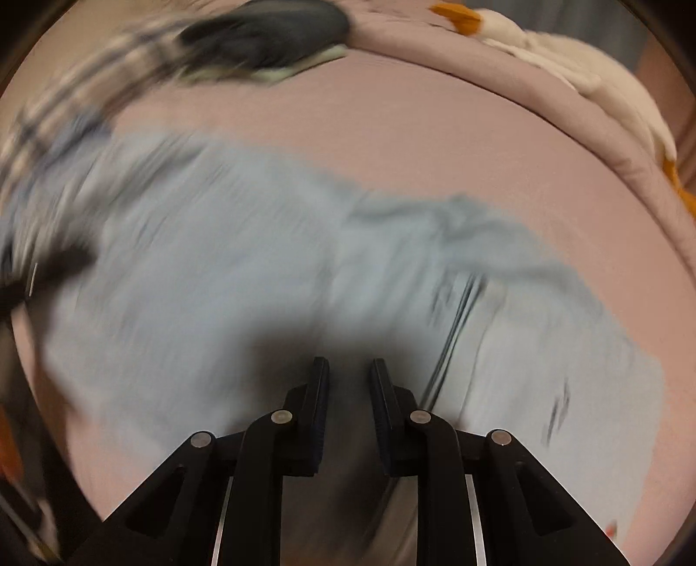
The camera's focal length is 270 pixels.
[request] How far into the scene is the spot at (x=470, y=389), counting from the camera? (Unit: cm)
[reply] 12.7
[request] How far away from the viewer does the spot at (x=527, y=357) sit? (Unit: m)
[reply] 0.133
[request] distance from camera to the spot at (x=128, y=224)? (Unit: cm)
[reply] 16.3
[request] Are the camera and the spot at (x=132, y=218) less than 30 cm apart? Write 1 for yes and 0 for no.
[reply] 1
